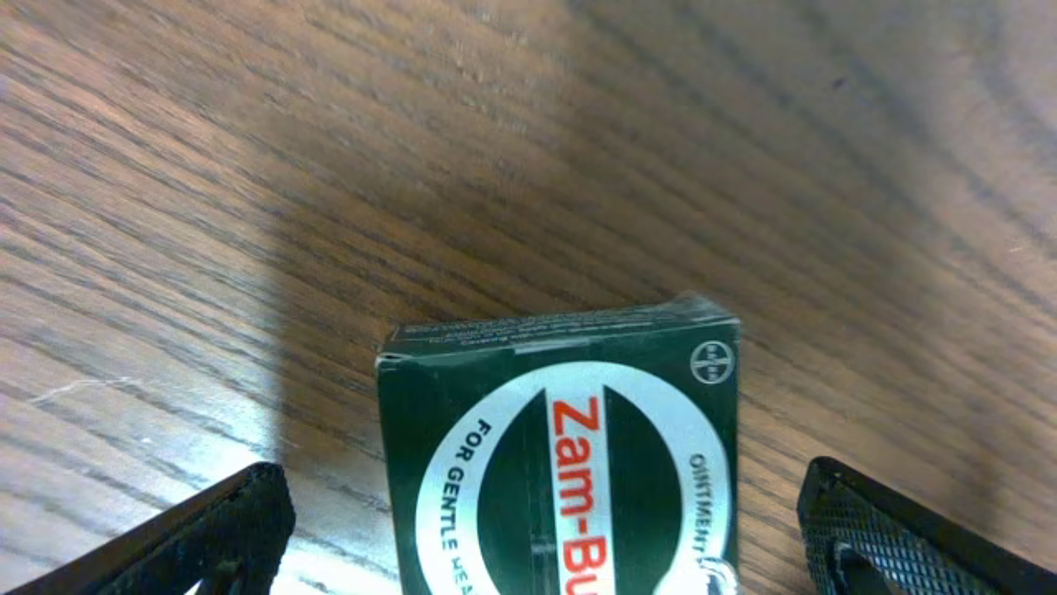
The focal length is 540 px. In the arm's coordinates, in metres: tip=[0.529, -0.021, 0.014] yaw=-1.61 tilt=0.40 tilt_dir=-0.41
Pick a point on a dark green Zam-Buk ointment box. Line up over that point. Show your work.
Dark green Zam-Buk ointment box: at (559, 415)
Where the gripper would land: (528, 488)
Error right in the image ≈ 0.004 m
Error up in the image ≈ 0.015 m
Image right, in the arm's axes = (cos(yaw), sin(yaw)) = (cos(-1.61), sin(-1.61)) = (-0.039, -0.999)
Image up, in the arm's axes = (-sin(yaw), cos(yaw)) = (0.999, -0.039)
Move = error right · image right + error up · image up = 0.004 · (-0.039, -0.999) + 0.015 · (0.999, -0.039) = (0.015, -0.005) m
Target = tip + move = (0.529, -0.021) + (0.015, -0.005) = (0.544, -0.026) m
Length of the move = √(0.015² + (-0.005)²) = 0.016 m
Lined up already (within 0.02 m)? 0.016 < 0.02, so yes
